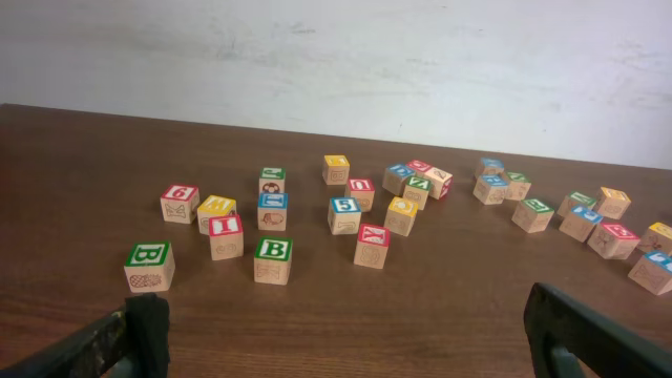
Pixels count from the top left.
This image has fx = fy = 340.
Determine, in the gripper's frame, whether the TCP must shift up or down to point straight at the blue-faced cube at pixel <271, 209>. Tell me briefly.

It's down in the gripper's frame.

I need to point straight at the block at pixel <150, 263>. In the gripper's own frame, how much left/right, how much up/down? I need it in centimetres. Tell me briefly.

Move 15.2 cm left and 10.4 cm down.

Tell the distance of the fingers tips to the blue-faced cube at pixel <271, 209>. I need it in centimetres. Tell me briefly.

About 27.4 cm from the blue-faced cube at pixel <271, 209>.

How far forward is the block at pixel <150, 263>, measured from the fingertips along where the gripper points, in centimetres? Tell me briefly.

About 15.2 cm.

